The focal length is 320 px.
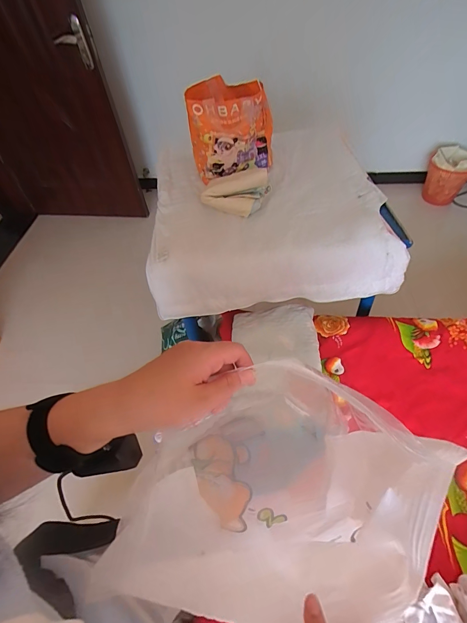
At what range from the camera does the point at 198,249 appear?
90.5cm

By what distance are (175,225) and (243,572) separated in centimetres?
83.5

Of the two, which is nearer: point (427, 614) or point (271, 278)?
point (427, 614)

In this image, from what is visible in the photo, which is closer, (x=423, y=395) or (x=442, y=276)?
(x=423, y=395)

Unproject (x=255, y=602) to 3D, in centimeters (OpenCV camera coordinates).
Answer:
(2.1, 28.0, 31.1)

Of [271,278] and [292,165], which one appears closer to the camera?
[271,278]

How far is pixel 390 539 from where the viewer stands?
36.1 centimetres

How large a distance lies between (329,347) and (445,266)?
1365mm

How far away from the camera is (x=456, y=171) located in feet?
5.99

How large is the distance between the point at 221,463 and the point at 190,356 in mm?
608

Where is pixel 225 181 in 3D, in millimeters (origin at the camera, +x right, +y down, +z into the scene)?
(-24, -375, 931)

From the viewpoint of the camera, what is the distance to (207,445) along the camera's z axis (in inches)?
32.52

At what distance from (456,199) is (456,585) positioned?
2126 mm

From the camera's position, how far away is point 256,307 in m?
1.06

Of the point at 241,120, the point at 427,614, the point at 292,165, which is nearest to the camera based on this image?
the point at 427,614

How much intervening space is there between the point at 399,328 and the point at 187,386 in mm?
941

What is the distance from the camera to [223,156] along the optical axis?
1.00m

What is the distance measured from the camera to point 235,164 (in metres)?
1.03

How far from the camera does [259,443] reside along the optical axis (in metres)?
0.80

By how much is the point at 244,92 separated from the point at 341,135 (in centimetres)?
45.4

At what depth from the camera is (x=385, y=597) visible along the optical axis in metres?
0.33

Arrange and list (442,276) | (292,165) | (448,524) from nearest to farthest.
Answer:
(448,524), (292,165), (442,276)

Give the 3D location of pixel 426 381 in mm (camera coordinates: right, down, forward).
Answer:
(563, 203, 941)
